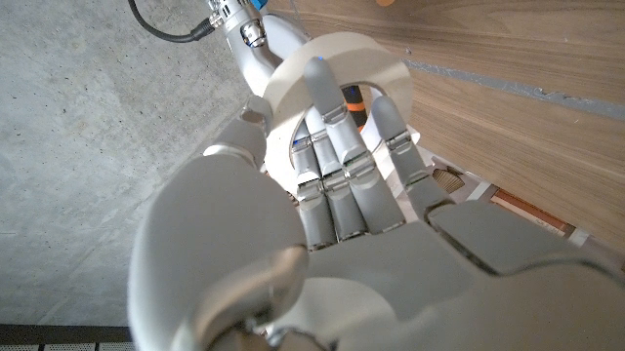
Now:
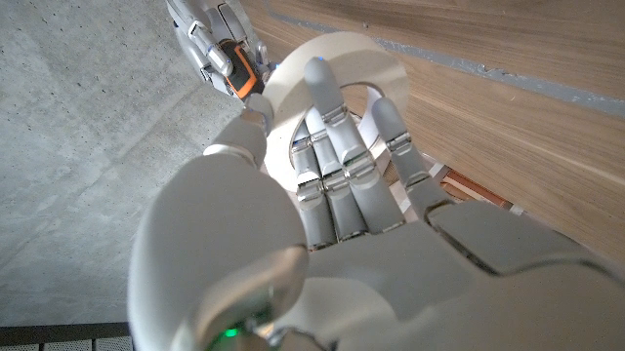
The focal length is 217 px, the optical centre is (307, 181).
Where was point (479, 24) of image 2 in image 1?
[537, 51]
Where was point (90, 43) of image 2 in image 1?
[152, 77]
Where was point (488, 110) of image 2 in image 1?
[546, 132]
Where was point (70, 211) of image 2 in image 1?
[127, 223]
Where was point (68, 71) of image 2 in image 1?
[134, 102]
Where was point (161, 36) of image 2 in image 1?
[209, 66]
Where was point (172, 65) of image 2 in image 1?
[217, 91]
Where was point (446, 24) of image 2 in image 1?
[498, 51]
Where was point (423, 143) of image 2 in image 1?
[467, 162]
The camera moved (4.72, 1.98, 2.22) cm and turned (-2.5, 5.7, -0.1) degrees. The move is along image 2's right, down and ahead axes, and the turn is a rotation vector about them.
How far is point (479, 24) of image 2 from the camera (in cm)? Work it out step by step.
Match in image 1: (537, 51)
Lens distortion: small, but non-square pixels can throw off triangulation
Depth ≈ 29.2 cm
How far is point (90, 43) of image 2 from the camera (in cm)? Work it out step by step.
Match in image 1: (152, 77)
Lens distortion: small, but non-square pixels can throw off triangulation
Depth ≈ 65.0 cm
